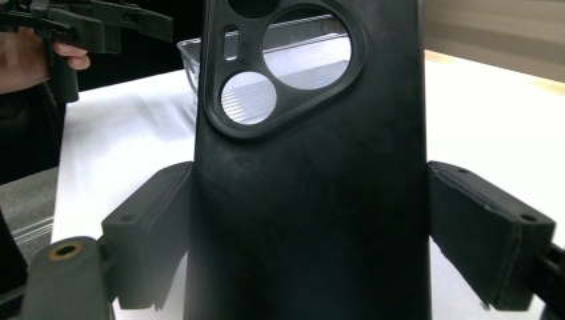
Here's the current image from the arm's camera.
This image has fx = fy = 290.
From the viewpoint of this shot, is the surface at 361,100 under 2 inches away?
nope
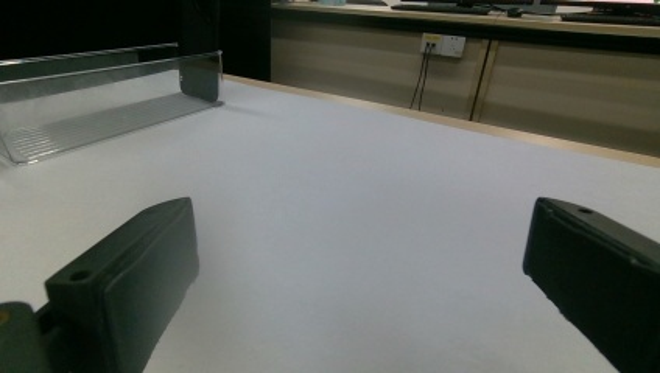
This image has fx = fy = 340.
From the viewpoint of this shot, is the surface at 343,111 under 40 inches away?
yep
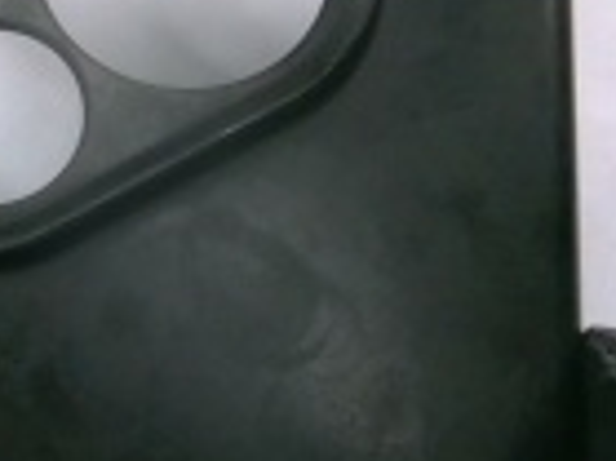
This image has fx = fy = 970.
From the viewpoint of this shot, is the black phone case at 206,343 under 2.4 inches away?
nope
